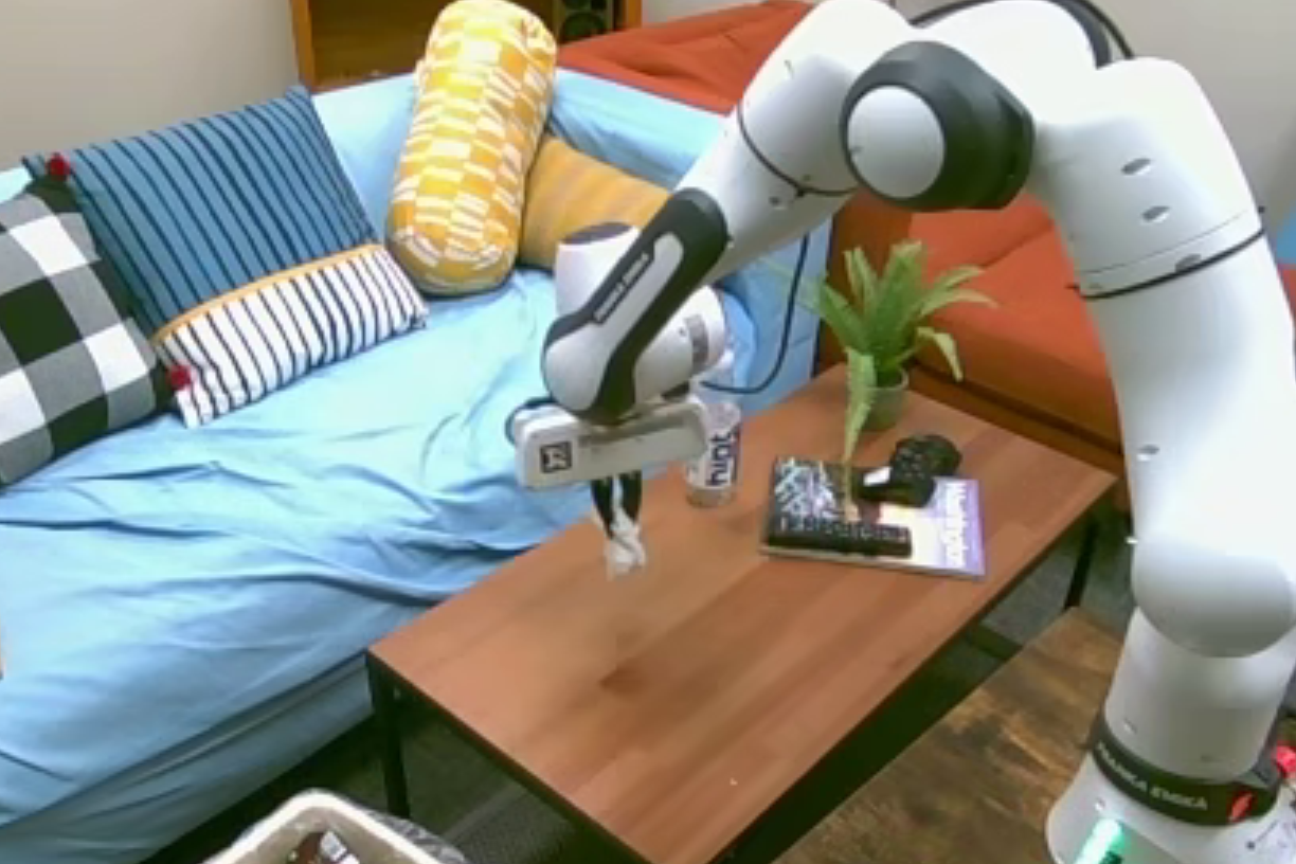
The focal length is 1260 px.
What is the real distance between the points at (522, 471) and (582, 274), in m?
0.213
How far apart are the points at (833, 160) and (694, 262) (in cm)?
12.9
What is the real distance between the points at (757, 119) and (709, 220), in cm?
8.0
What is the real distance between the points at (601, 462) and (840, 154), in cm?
46.0
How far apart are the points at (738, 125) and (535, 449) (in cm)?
41.5
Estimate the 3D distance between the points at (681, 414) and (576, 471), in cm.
12.0
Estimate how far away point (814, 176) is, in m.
0.912
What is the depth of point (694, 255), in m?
0.959
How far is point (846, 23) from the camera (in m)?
0.852
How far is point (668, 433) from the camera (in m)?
1.274
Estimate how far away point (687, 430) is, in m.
1.278
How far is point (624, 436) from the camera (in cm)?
126.4
